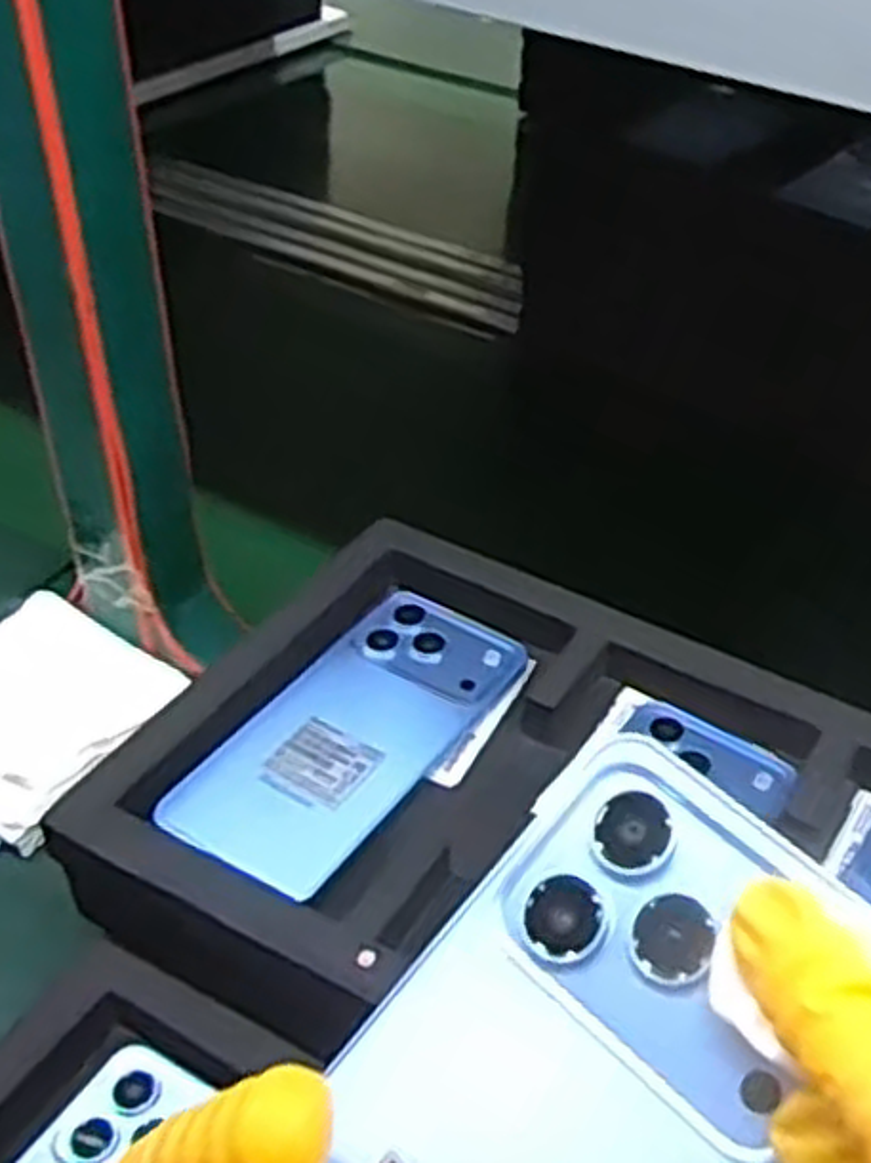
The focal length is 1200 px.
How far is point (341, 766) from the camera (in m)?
0.500
